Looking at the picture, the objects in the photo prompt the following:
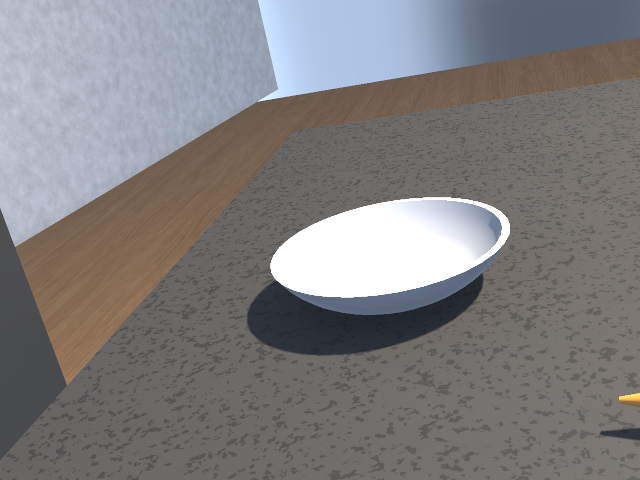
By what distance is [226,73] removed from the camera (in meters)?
4.776

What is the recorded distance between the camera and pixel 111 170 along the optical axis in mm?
3754

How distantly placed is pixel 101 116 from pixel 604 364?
3.702 m

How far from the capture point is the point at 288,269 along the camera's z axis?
1.025 feet

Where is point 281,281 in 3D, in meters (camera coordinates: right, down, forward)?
(-0.014, 0.015, 0.291)

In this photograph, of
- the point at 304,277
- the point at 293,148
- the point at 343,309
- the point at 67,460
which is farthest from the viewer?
the point at 293,148

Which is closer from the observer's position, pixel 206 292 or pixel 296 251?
pixel 296 251

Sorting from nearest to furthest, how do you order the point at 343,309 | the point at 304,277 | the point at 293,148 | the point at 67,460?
the point at 67,460, the point at 343,309, the point at 304,277, the point at 293,148

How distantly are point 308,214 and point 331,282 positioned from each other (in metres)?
0.104

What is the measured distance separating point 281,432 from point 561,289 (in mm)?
116

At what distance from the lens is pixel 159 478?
22.7cm

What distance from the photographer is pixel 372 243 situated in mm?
341

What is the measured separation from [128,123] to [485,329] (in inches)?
149.96

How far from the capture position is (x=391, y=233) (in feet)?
1.122

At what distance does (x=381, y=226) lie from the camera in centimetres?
34.4

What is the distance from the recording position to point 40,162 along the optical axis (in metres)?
3.334

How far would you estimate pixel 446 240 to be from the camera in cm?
32.8

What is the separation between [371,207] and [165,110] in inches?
156.85

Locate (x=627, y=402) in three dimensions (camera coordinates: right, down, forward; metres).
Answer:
(0.079, 0.042, 0.200)

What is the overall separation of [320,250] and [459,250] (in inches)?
2.31

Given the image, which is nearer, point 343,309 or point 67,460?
point 67,460

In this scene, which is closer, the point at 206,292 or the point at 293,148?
the point at 206,292

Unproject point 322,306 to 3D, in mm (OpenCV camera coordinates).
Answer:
(1, 24, 282)
